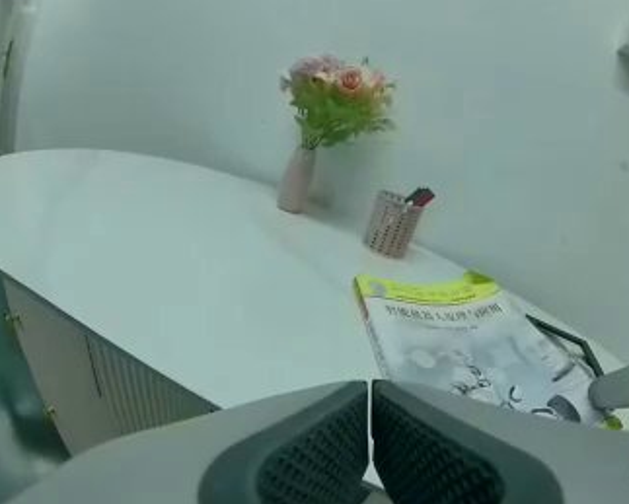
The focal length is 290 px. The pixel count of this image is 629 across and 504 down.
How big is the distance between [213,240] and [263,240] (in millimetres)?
72

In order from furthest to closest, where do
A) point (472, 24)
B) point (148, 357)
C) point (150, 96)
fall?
point (150, 96) → point (472, 24) → point (148, 357)

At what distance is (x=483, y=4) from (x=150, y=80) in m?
0.949

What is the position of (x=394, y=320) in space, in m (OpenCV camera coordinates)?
(0.079, 0.069, 0.285)

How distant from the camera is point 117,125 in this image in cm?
93.1

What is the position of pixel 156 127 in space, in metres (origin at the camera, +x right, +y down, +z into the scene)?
(-0.500, -0.379, 0.848)

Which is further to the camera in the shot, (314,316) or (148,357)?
(314,316)

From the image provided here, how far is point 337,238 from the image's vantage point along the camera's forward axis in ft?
1.680

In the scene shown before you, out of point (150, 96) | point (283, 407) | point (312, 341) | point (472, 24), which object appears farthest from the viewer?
point (150, 96)

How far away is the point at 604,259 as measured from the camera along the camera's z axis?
43.2 cm

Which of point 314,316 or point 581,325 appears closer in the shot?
point 314,316

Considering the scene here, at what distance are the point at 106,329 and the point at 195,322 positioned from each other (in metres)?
0.069

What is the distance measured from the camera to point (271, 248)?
0.406 meters

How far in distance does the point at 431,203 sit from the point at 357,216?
0.165m

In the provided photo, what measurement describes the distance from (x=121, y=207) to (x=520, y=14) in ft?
2.589

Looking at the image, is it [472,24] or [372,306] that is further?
[472,24]

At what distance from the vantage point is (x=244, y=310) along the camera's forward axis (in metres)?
0.269

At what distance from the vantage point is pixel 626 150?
368mm

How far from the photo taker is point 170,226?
381mm

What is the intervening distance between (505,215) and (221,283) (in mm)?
530

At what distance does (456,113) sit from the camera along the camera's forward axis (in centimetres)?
50.6

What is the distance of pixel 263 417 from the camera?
0.084 meters

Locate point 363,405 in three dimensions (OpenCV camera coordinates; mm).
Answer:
(16, 55, 98)
